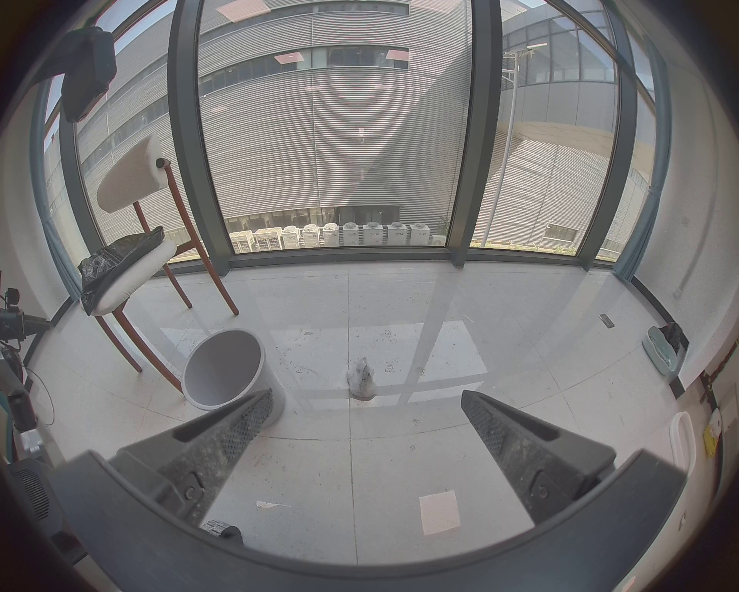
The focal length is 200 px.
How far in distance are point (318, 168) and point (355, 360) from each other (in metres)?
0.93

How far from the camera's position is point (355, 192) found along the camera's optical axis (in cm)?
100.4

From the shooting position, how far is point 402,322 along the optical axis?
2.685 feet

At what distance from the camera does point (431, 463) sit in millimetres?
424

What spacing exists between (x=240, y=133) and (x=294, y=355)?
1.11 m

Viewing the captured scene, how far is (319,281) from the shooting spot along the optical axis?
1.03m

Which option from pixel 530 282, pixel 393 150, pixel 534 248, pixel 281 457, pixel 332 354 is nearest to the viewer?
pixel 281 457

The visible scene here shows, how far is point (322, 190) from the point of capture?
980 mm

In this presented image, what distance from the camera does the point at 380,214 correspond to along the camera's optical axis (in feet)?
3.60

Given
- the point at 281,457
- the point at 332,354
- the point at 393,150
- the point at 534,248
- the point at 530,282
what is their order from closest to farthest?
the point at 281,457
the point at 332,354
the point at 393,150
the point at 530,282
the point at 534,248

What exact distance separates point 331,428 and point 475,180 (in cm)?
118.8

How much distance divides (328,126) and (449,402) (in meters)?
1.25

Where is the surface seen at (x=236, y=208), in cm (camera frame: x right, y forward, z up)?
(-78.0, 97.0, 51.5)

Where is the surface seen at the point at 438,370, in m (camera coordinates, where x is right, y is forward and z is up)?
(0.236, 0.648, -0.255)

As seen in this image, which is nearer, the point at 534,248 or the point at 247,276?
the point at 247,276

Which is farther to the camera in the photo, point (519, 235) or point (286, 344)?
point (519, 235)

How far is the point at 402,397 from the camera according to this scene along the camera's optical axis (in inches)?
22.90

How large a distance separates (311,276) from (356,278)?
0.819ft

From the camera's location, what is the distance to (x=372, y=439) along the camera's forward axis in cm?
48.3

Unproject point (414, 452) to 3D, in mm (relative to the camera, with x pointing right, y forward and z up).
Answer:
(121, 451, -421)

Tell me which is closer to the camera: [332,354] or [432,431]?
[432,431]

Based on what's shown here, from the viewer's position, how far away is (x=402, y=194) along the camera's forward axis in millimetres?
1026

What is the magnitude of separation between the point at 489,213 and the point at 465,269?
403 mm
